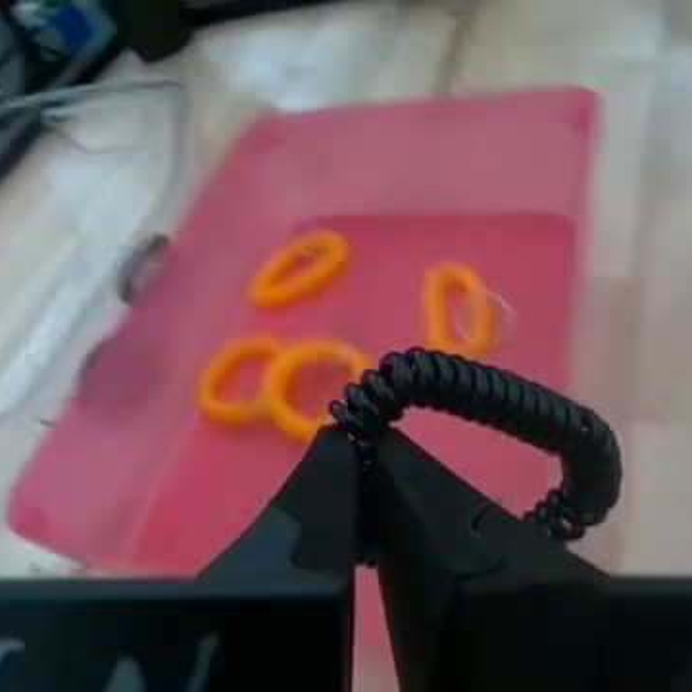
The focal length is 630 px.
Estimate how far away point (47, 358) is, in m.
0.379
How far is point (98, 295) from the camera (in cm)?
40.5
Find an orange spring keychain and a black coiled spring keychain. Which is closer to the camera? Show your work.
Orange spring keychain: pixel (448, 275), depth ≈ 32.0 cm
Black coiled spring keychain: pixel (423, 377), depth ≈ 10.3 cm
Compare the depths: 10.3 < 32.0
Answer: black coiled spring keychain
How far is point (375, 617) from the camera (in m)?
0.225
